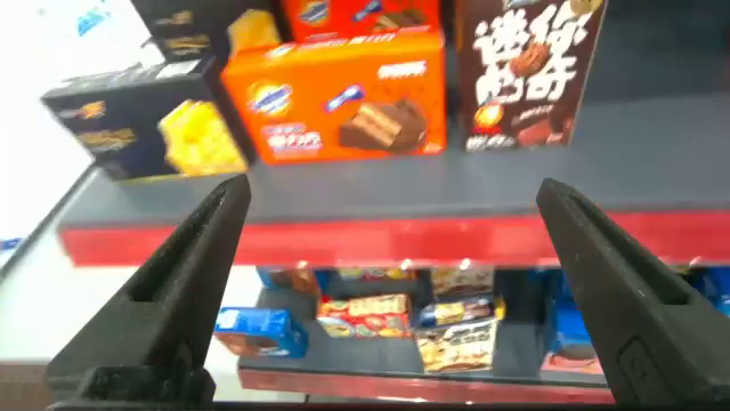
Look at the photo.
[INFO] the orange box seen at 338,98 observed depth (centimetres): 32.2
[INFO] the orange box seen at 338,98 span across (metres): 0.112
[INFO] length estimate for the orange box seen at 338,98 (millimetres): 187
